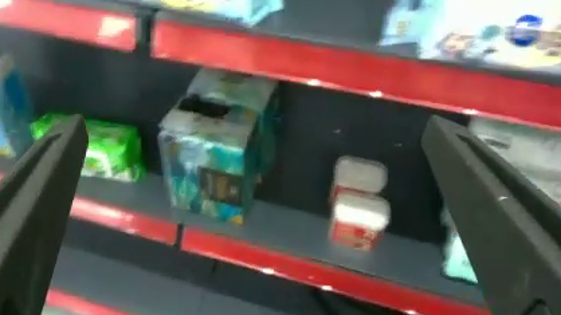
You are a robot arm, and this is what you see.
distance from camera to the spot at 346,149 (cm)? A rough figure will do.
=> 91 cm
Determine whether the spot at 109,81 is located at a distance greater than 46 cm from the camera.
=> Yes
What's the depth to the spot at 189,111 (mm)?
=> 662 mm
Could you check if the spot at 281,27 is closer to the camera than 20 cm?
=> No
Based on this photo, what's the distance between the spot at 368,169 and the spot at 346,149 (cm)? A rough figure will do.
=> 14 cm
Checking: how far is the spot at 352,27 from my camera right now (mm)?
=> 483 mm
